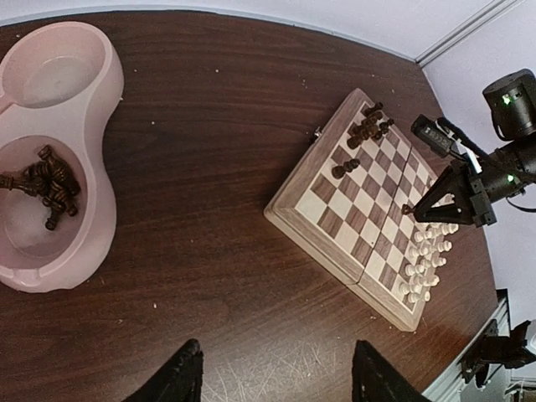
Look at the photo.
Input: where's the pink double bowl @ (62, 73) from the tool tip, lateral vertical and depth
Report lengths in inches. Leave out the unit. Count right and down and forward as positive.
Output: -10.2, -5.3, 8.8
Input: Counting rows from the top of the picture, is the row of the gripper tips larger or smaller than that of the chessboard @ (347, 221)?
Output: larger
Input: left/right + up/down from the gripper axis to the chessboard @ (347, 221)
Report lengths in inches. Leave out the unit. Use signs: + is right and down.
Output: 3.4, 2.8
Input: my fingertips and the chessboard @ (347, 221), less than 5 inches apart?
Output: no
